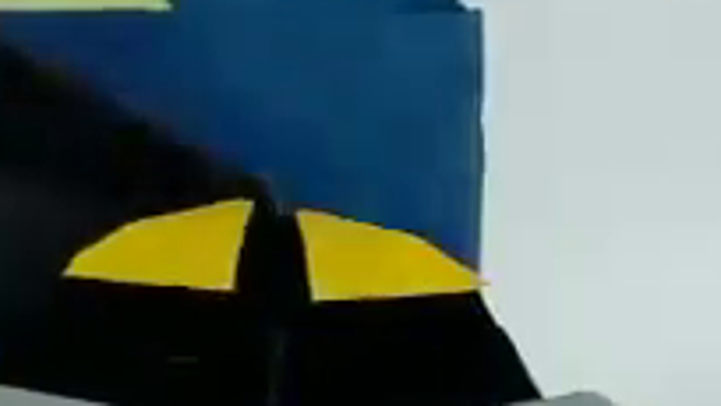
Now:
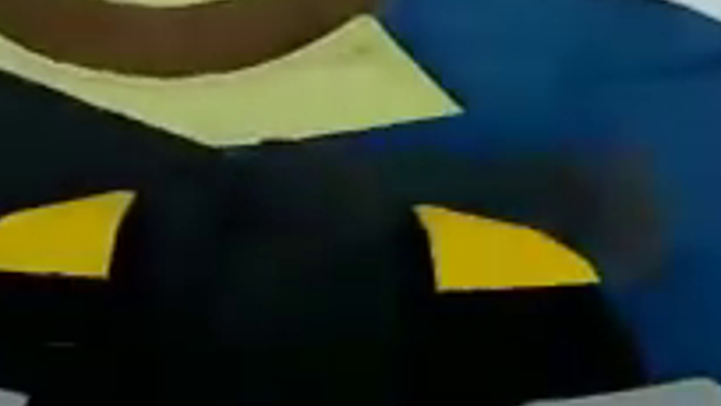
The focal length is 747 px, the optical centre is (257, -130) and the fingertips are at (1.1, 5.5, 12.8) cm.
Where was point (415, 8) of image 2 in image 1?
out of view
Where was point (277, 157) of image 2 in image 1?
[12, 24]
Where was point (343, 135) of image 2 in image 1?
[69, 13]
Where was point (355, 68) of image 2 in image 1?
out of view
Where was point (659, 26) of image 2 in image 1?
out of view
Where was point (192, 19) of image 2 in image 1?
out of view
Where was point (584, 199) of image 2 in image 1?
[263, 103]
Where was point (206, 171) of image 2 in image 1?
out of view
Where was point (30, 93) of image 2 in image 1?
out of view
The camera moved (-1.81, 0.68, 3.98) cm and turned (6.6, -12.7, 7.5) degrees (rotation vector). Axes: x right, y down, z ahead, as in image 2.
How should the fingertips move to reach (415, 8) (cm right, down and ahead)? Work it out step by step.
In image 1: out of view, so can't triangulate
Estimated depth ≈ 17.4 cm
Right of the camera = (x - centre x) × depth / focal length = (415 - 257) × 17.4 / 747 = 3.7 cm
Down from the camera = (y - centre y) × depth / focal length = (8 - (-130)) × 17.4 / 747 = 3.2 cm
Offset = (right, down, depth) - fingertips = (3.7, 3.2, 17.4) - (1.1, 5.5, 12.8) = (2.6, -2.3, 4.6) cm
Between the fingers? no
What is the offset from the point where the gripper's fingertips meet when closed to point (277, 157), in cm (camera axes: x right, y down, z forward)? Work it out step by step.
In image 1: (12, 24)
Lens distortion: too large to triangulate
Estimated depth ≈ 14.7 cm
Right of the camera ≈ 0.4 cm
Down from the camera ≈ 6.0 cm
Offset = (right, down, depth) - fingertips = (0.4, 6.0, 14.7) - (1.1, 5.5, 12.8) = (-0.7, 0.5, 1.9) cm
Between the fingers? no
